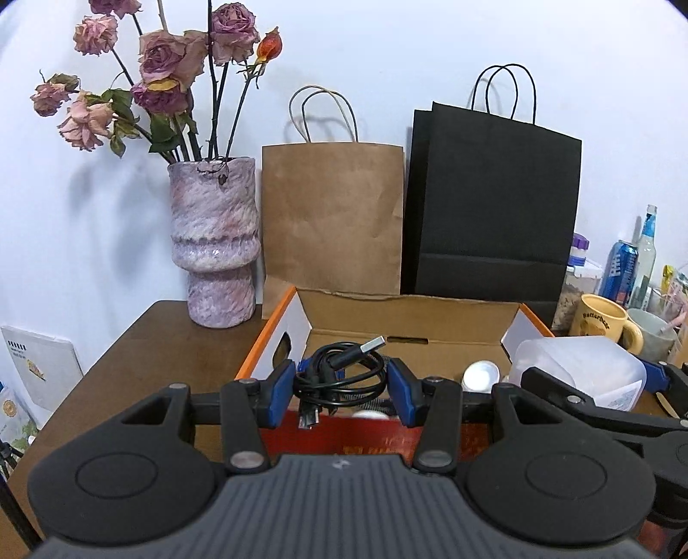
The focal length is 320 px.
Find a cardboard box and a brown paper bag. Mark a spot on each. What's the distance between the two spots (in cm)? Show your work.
Cardboard box: at (438, 336), depth ≈ 44.6 cm
Brown paper bag: at (333, 198), depth ≈ 43.9 cm
Difference across the image ≈ 24.7 cm
Depth difference = 44.6 − 43.9 = 0.7 cm
Distance = √(difference across the image² + depth difference²) = √(24.7² + 0.7²) = 24.7 cm
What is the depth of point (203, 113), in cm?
43.9
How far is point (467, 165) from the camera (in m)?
0.38
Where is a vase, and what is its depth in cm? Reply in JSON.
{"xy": [216, 241], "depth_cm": 39.4}
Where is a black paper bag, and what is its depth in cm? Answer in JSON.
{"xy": [493, 191], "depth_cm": 38.8}
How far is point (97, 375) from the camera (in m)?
0.32
